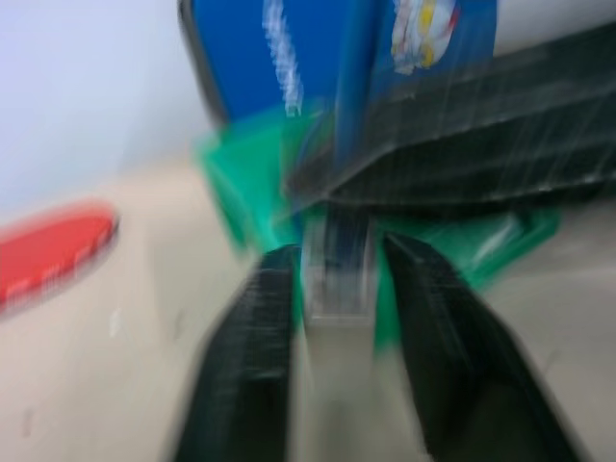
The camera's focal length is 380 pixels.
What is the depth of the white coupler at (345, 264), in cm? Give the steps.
Physical size ≈ 1.7 cm
Edges: (301, 265), (376, 264)
Apparent size = √((376 - 301)² + (265 - 264)²) = 75 px
Distance from the camera = focal length · physical size / apparent size = 380 · 1.7 / 75 = 8.6 cm
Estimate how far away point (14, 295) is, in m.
0.283
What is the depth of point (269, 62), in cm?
37.7
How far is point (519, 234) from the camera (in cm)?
17.5
